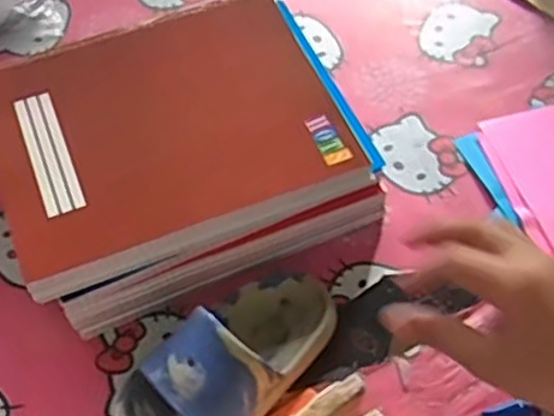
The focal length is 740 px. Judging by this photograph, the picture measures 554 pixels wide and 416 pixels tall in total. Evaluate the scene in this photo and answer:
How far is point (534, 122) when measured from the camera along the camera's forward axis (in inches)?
24.83

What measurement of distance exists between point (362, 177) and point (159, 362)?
0.641 feet

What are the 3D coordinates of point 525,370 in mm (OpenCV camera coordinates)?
(126, 83, 374)

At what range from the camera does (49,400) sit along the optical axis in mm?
509

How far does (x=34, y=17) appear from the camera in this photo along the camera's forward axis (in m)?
0.701

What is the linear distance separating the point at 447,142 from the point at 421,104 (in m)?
0.048

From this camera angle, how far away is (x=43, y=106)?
55.7cm

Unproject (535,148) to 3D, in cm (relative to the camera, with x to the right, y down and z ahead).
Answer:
(21.4, -4.9, 61.5)

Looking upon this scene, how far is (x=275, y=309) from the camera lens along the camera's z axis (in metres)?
0.536

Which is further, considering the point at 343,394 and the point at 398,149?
the point at 398,149

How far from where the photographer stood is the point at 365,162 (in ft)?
1.764

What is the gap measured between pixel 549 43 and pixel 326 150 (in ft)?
0.951

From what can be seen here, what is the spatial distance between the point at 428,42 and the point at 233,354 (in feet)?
1.270

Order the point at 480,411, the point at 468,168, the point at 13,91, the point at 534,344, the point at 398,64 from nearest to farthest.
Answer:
the point at 534,344
the point at 480,411
the point at 13,91
the point at 468,168
the point at 398,64

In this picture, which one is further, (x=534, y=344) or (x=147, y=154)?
(x=147, y=154)

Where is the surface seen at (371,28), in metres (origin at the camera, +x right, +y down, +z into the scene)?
(0.092, -0.173, 0.721)

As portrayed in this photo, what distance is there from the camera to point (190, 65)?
576mm

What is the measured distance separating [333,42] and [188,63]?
0.182 meters

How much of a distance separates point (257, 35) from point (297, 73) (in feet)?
0.158

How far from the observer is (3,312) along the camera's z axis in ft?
1.798

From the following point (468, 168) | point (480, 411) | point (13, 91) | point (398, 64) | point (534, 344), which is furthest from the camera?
point (398, 64)

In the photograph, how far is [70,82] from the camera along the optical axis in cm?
56.0
